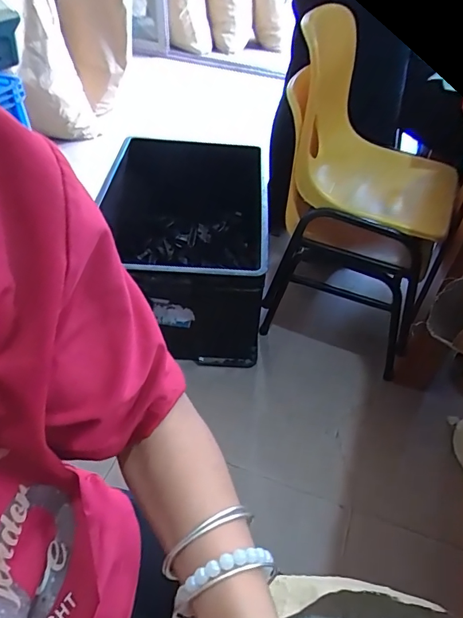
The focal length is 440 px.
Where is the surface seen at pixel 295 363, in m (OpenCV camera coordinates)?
(0.162, 0.136, 1.096)

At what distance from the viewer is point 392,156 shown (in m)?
1.023

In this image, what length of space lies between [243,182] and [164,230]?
10.70 inches

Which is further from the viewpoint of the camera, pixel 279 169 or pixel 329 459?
pixel 279 169

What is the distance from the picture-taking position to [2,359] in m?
0.200

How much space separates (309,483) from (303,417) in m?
0.158

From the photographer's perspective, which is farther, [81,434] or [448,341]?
[448,341]

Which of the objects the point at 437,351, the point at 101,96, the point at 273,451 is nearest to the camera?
the point at 273,451

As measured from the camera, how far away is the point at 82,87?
1895 millimetres

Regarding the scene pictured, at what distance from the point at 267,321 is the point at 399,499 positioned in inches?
20.09

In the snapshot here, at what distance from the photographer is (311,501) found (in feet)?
2.787

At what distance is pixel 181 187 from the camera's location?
134.1cm

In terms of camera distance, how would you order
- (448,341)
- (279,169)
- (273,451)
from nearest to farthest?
(448,341) → (273,451) → (279,169)

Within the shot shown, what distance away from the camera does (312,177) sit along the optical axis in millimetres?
860

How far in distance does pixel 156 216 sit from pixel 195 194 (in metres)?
0.136

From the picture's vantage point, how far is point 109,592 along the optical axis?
0.340 meters

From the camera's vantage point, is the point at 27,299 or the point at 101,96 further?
the point at 101,96

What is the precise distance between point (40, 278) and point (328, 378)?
951mm

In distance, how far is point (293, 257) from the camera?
3.181 feet

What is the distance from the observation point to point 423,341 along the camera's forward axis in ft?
3.321

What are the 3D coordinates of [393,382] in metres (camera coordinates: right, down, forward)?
(0.398, 0.179, 1.059)

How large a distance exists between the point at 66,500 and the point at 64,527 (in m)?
0.017

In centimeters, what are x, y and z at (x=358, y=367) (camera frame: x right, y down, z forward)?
(32.3, 14.7, 110.0)
